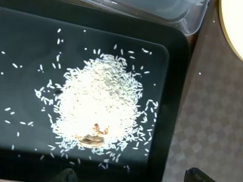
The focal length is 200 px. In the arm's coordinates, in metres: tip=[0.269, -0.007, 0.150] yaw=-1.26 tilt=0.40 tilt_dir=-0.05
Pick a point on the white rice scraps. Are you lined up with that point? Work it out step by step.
White rice scraps: pixel (97, 111)
Going straight down, the gripper lands at: (110, 124)
Gap right in the image ~ -0.016 m
Gap up in the image ~ 0.017 m
Image right, in the arm's axes = (cos(yaw), sin(yaw)) = (cos(-1.26), sin(-1.26)) = (0.306, -0.952)
Image up, in the arm's axes = (-sin(yaw), cos(yaw)) = (0.952, 0.306)
Move = gap right * image right + gap up * image up = -0.016 * (0.306, -0.952) + 0.017 * (0.952, 0.306) = (0.011, 0.020) m
New position = tip + move = (0.269, -0.007) + (0.011, 0.020) = (0.280, 0.013) m
Length of the move = sqrt(0.011**2 + 0.020**2) = 0.023 m
Lined up (within 0.02 m)? 0.023 >= 0.02, so no
